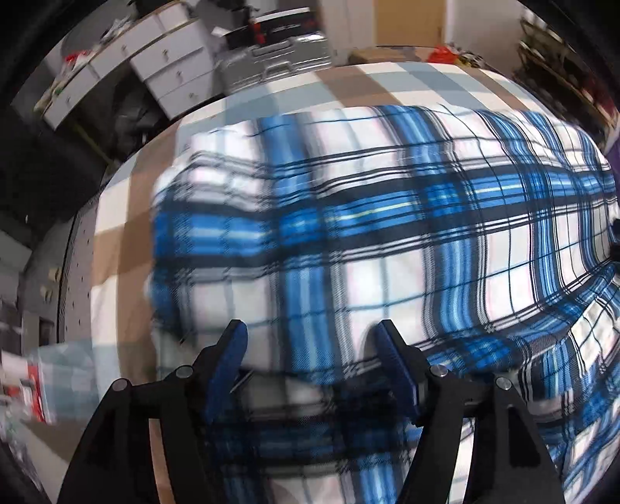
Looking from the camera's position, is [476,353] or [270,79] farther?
[270,79]

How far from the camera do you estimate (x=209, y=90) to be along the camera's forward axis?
33.90 inches

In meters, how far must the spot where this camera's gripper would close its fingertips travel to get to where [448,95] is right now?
0.260

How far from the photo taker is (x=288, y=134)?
0.133 m

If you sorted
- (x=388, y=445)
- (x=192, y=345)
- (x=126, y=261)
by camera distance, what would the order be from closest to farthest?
(x=388, y=445) → (x=192, y=345) → (x=126, y=261)

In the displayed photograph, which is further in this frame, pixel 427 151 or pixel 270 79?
pixel 270 79

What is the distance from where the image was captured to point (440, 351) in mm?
98

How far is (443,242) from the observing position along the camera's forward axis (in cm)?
10.6

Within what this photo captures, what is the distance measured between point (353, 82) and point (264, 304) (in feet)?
0.780

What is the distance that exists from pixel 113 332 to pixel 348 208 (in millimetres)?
185

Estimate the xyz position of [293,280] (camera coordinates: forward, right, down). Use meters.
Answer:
(0.111, -0.008, 0.008)

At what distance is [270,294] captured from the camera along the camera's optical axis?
0.364 ft

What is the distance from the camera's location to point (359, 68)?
0.212 meters

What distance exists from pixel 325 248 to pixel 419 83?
23.2cm

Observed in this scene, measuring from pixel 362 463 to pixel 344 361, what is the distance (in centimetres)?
5.4

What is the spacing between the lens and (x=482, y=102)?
0.544ft

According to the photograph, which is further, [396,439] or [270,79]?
[270,79]

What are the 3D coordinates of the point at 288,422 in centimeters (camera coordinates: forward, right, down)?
(9.4, -1.0, 7.4)

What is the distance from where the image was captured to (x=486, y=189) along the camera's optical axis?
0.104 m

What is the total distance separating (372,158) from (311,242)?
0.060 metres

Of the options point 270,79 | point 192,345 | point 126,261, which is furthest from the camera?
point 270,79

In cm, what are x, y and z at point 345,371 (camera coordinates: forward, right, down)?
(10.0, 1.6, 4.8)

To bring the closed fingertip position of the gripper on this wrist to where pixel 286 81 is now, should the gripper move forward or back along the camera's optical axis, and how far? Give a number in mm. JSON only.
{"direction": "forward", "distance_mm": 87}

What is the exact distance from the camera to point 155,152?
0.203 meters

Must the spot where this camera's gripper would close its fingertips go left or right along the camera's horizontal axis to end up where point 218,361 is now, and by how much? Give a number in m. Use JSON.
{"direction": "left", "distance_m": 0.033}

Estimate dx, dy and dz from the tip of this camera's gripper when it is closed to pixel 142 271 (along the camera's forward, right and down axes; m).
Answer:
(0.013, -0.123, -0.029)

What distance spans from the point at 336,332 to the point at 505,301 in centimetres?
9.6
